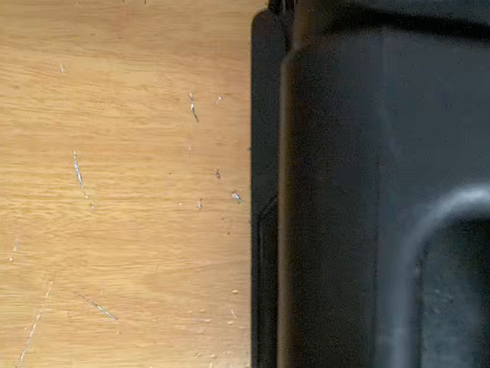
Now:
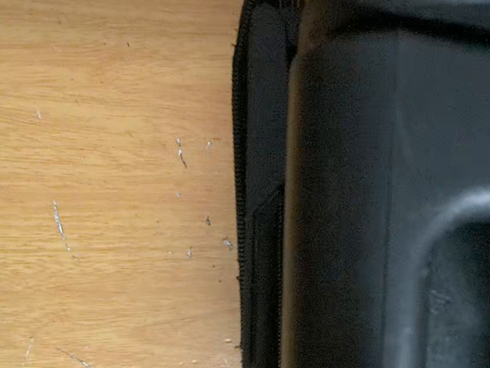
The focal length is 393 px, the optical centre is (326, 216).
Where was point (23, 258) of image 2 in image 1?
[44, 204]
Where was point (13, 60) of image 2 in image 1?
[39, 16]
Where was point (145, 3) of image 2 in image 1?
out of view
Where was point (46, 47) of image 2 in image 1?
[69, 3]
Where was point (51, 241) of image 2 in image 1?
[70, 189]
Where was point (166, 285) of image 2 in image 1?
[177, 235]
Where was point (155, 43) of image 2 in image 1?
[170, 0]
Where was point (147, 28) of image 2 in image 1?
out of view
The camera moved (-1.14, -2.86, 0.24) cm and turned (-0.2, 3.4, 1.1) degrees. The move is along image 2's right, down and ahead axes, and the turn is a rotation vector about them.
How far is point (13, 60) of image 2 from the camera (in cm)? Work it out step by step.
In image 1: (39, 16)
Lens distortion: small, but non-square pixels can throw off triangulation
Depth ≈ 23.6 cm
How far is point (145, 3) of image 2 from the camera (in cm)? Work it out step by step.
In image 1: out of view, so can't triangulate
Depth ≈ 24.4 cm
